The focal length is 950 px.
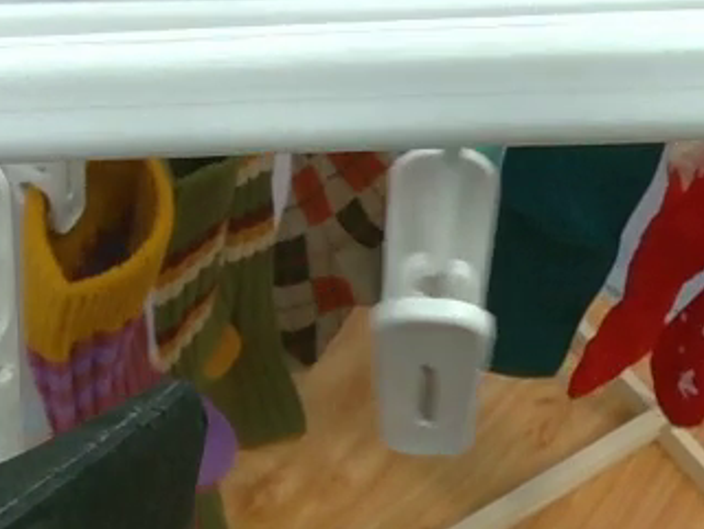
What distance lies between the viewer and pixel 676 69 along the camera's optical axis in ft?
0.493

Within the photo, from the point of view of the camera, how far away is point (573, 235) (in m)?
0.514

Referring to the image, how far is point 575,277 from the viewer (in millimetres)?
533

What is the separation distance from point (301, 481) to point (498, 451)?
0.157 m

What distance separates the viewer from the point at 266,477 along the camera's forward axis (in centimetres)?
71.1

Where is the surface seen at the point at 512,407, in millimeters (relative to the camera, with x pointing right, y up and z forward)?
(133, -118, 771)

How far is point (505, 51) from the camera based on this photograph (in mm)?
153

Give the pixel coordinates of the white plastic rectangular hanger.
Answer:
(516, 73)

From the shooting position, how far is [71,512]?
10.8 cm

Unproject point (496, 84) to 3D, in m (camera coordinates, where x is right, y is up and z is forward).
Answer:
(0.024, 0.030, 0.155)

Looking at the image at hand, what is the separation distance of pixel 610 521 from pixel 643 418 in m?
0.085

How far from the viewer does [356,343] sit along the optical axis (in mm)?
803

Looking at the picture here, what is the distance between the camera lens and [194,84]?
0.164 metres
